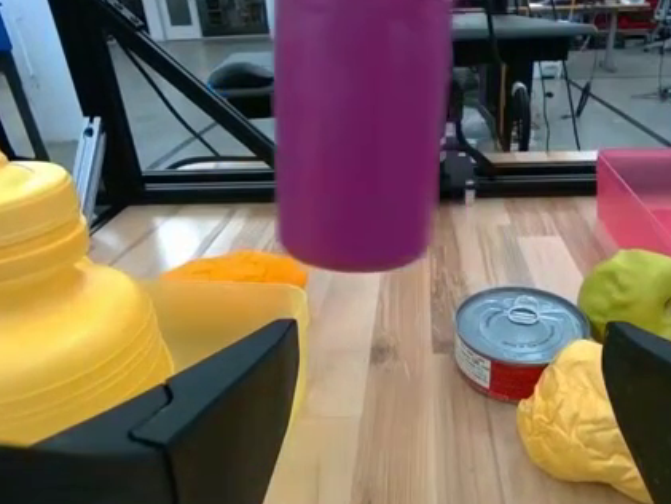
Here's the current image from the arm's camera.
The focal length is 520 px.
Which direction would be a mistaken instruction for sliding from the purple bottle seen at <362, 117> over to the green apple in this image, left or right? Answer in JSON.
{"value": "left"}
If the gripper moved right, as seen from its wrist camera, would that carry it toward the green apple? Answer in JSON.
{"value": "yes"}
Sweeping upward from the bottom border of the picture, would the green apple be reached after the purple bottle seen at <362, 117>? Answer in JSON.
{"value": "no"}
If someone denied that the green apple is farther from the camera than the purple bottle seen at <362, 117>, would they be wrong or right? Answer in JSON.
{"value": "wrong"}
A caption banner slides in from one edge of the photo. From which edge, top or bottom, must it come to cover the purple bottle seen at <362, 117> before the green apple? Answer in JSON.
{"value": "top"}
